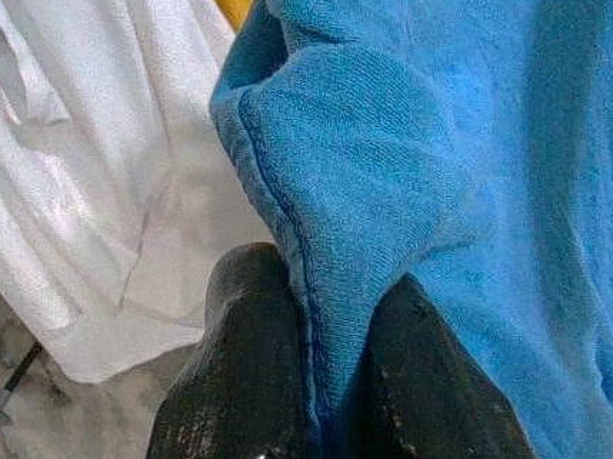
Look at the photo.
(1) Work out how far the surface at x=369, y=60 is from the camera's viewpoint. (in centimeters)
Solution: 9.2
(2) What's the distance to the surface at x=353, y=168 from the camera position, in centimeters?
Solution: 8.3
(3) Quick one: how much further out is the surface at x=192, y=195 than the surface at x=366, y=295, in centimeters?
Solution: 67.3
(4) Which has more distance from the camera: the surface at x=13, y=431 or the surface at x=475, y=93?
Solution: surface at x=13, y=431
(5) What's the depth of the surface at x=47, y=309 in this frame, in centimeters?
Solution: 72.8
